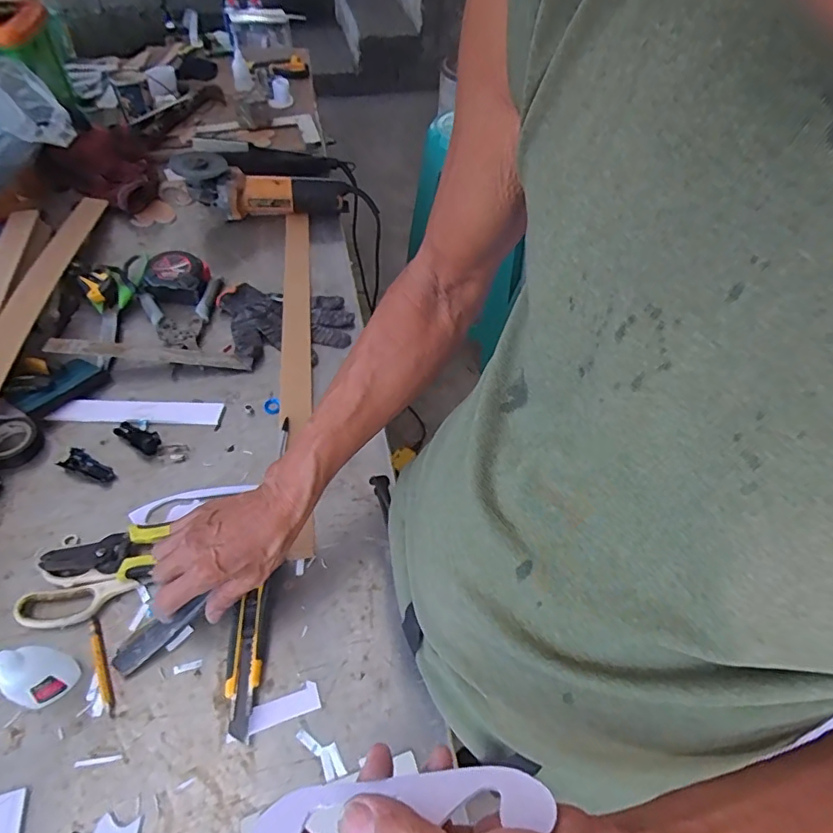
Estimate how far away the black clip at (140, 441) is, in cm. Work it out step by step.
Edge pixels: (119, 424), (160, 450)
True size across the view: about 5.6 cm
Apparent size = sqrt((160 - 119)^2 + (450 - 424)^2) = 49 px
Focal length: about 510 px
Depth = focal length * true size / apparent size = 510 * 5.6 / 49 = 58.3 cm
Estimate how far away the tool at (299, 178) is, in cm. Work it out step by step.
Edge pixels: (168, 167), (339, 166)
True size across the view: about 30.4 cm
Apparent size = sqrt((339 - 168)^2 + (167 - 166)^2) = 171 px
Depth = focal length * true size / apparent size = 510 * 30.4 / 171 = 90.7 cm
